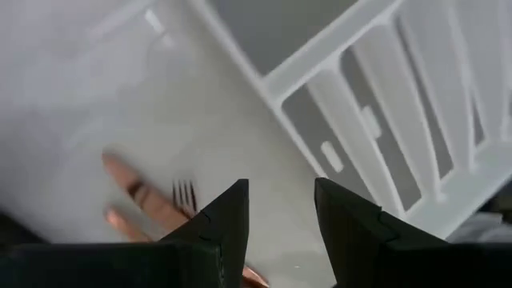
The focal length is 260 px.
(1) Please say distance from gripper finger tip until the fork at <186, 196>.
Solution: Roughly 164 millimeters.
